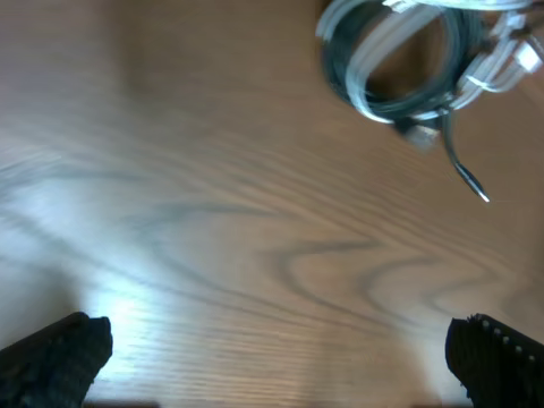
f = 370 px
Please estimate how far the point at <287, 210> lies from the point at <150, 260>.
(a) 10.9 cm
(b) 5.4 cm
(c) 2.6 cm
Answer:
(a) 10.9 cm
Estimate the camera's range to the point at <503, 283>.
(a) 119.6 cm
(b) 43.5 cm
(c) 198.3 cm
(d) 72.1 cm
Answer:
(b) 43.5 cm
Estimate the camera's range to the point at <215, 146>.
(a) 25.7 cm
(b) 53.2 cm
(c) 37.0 cm
(d) 17.9 cm
Answer:
(a) 25.7 cm
Give me the depth of the point at <290, 366>.
(a) 66.1 cm
(b) 124.5 cm
(c) 35.1 cm
(d) 18.6 cm
Answer:
(c) 35.1 cm
which one closer to camera, the point at <287, 210> or the point at <212, 34>?
(a) the point at <212, 34>
(b) the point at <287, 210>
Answer:
(a) the point at <212, 34>
